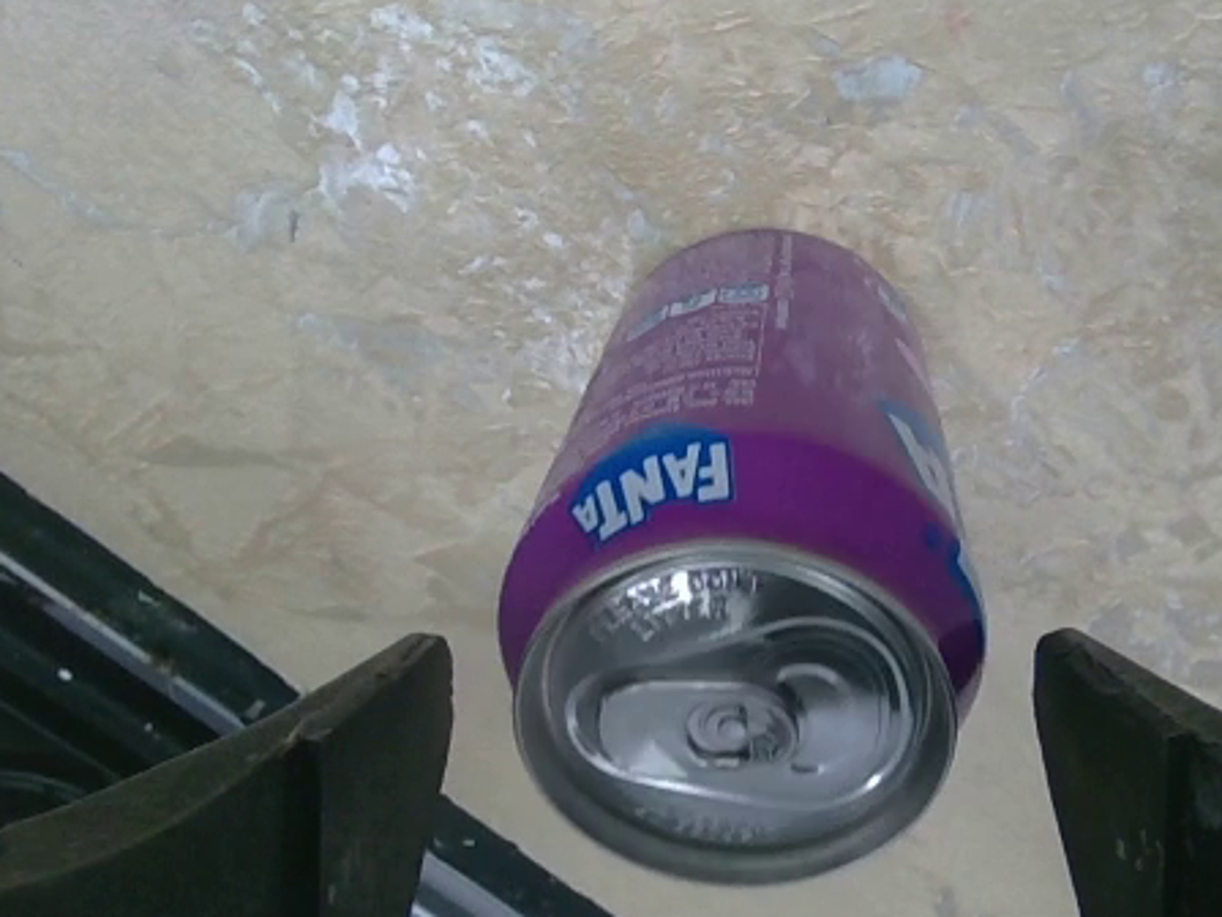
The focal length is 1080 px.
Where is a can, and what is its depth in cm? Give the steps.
Location: (746, 623)
Edge pixels: (499, 601), (959, 522)
Apparent size = sqrt((959 - 499)^2 + (601 - 522)^2) = 467 px
Real size ≈ 5.9 cm
Depth = focal length * real size / apparent size = 1080 * 5.9 / 467 = 13.6 cm
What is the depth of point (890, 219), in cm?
21.3
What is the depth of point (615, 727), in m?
0.132
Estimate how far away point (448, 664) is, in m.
0.150
